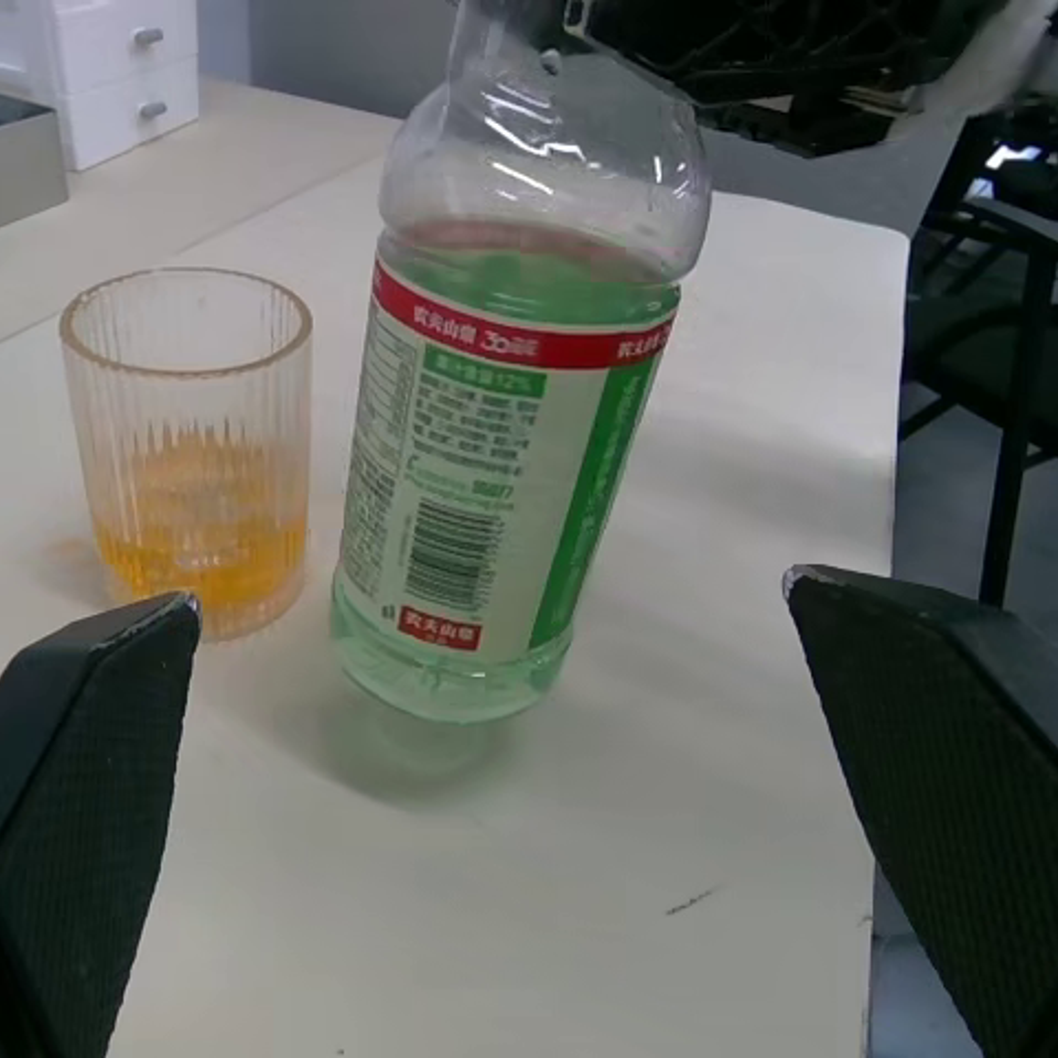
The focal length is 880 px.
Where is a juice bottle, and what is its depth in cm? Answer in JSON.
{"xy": [543, 192], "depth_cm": 16.0}
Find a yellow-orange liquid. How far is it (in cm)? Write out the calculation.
Position in the image: (201, 516)
Opposite edges: (95, 535), (305, 535)
Span in pixels = 305 - 95 = 210 px
Real span ≈ 6.4 cm
Depth = focal length · real span / span in pixels = 880 · 6.4 / 210 = 26.8 cm
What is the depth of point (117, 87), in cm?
58.0
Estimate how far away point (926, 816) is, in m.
0.075
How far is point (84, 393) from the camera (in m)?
0.238
